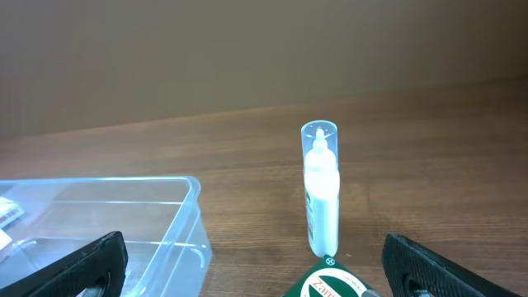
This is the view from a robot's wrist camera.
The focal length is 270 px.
Operator: Closer to the gripper's fingertips: the container @ x=76, y=209 or the green box @ x=328, y=280?
Robot: the green box
Operator: The bottle remains still. In the picture, must the green box @ x=328, y=280 travel down or up to get to it?
Robot: up
Operator: From the camera's view, is my hand to the left of the bottle?
Robot: yes
Operator: Which is it for the container @ x=76, y=209 to reach the bottle: farther from the camera, or closer to it?
Robot: closer
